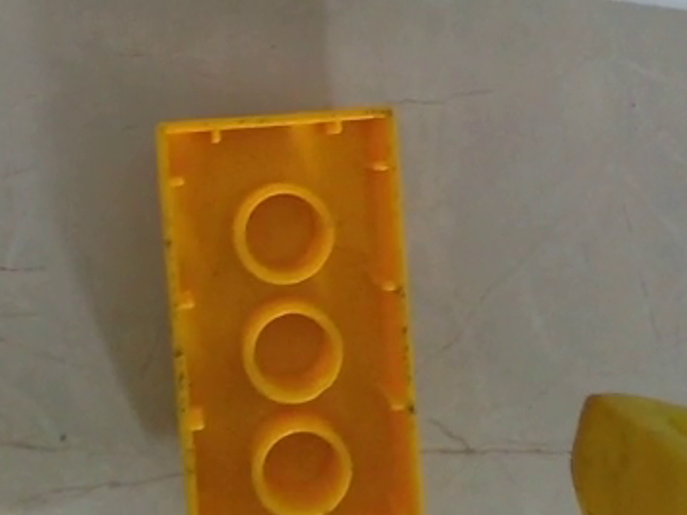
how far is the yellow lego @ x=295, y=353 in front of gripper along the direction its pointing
0.013 m
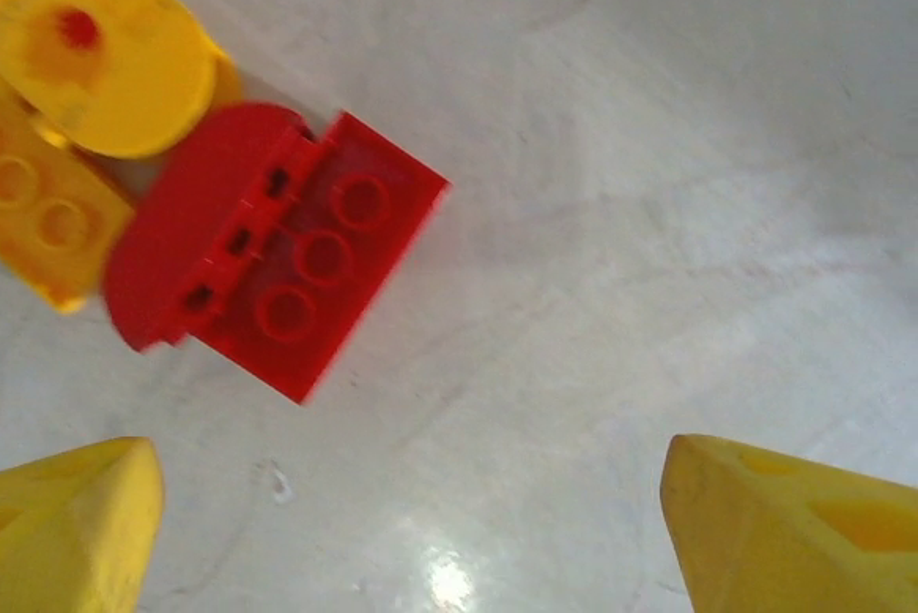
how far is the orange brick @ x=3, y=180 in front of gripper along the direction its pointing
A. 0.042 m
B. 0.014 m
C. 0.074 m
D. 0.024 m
C
